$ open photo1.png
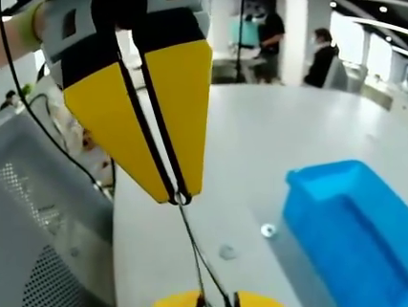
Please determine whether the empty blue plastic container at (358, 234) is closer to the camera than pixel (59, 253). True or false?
false
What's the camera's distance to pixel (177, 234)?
18.5 cm
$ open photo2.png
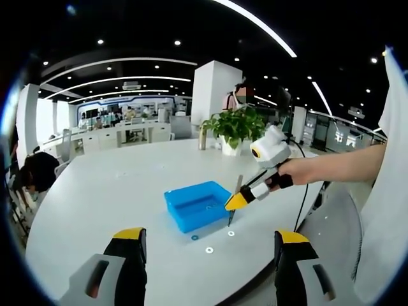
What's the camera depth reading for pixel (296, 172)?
23.5 cm
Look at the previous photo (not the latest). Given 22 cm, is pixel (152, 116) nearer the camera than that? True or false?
false
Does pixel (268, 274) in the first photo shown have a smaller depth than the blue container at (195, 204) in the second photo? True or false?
true
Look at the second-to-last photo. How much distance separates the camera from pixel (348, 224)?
17.8 cm
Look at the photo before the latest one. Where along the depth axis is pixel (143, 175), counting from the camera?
6.3 cm
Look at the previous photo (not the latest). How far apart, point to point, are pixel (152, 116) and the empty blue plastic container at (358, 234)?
46.0 cm
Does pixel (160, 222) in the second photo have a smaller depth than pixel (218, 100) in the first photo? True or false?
true
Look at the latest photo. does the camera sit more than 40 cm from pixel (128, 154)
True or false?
true
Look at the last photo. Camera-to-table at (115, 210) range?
31.5 cm
